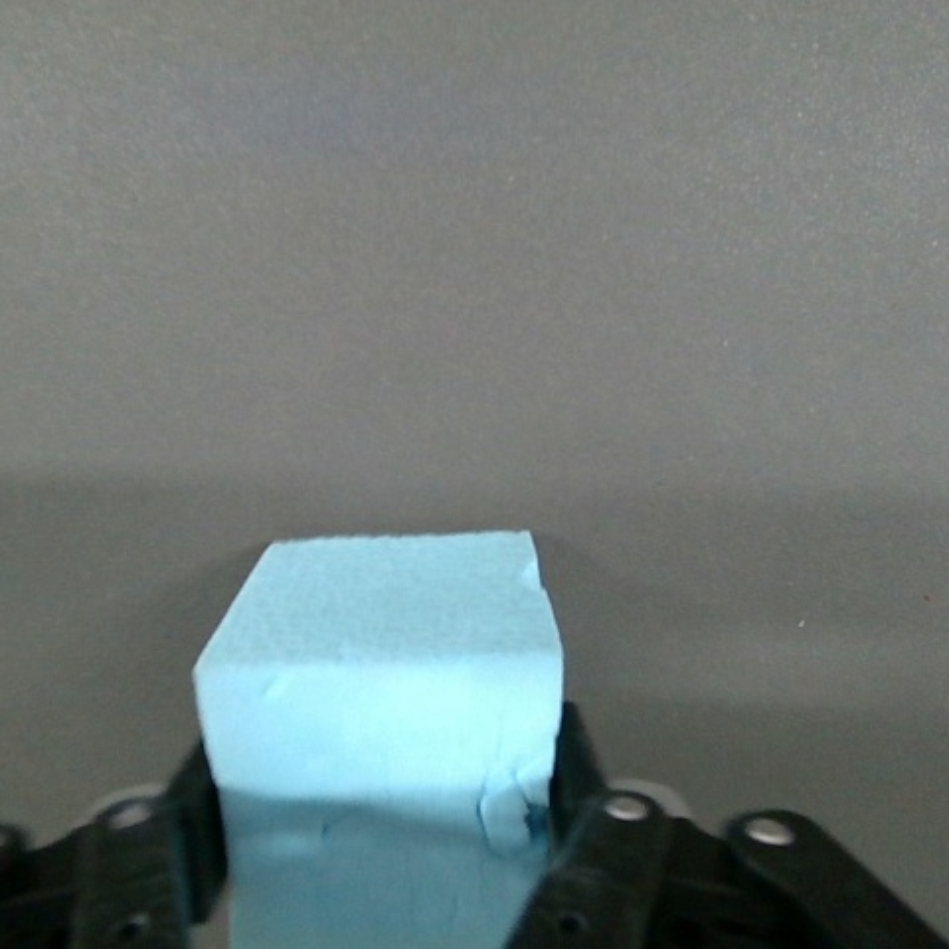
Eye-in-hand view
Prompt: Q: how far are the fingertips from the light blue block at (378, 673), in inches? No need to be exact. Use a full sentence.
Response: The light blue block at (378, 673) is located 2 in from the end effector's fingertips.

